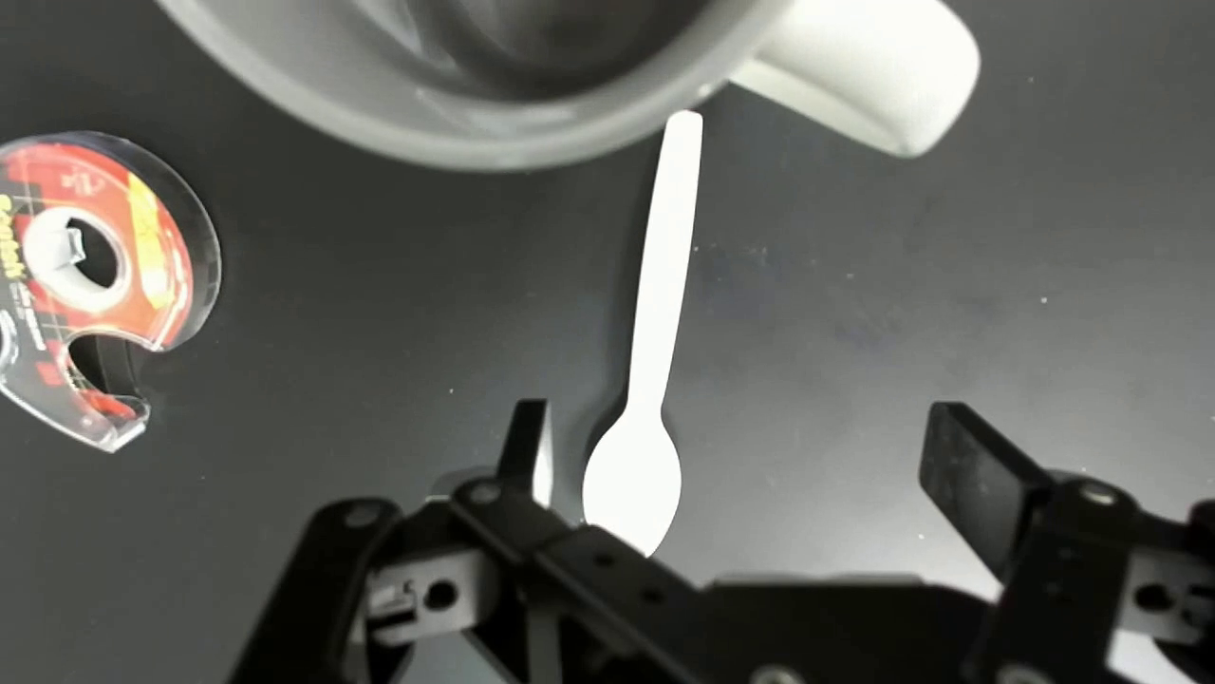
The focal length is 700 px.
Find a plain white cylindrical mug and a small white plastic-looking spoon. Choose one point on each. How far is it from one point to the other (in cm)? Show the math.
Plain white cylindrical mug: pixel (368, 65), depth ≈ 9.6 cm
Small white plastic-looking spoon: pixel (630, 481), depth ≈ 23.3 cm
Difference in the image plane ≈ 9.3 cm
Depth difference = 23.3 - 9.6 = 13.7 cm
Straight-line distance = sqrt(difference in the image plane^2 + depth difference^2) = sqrt(9.3^2 + 13.7^2) = 16.6 cm
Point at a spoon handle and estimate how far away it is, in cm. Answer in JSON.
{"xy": [672, 205], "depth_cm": 20.2}
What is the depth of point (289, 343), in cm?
22.2
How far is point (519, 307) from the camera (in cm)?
21.7
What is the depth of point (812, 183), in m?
0.203
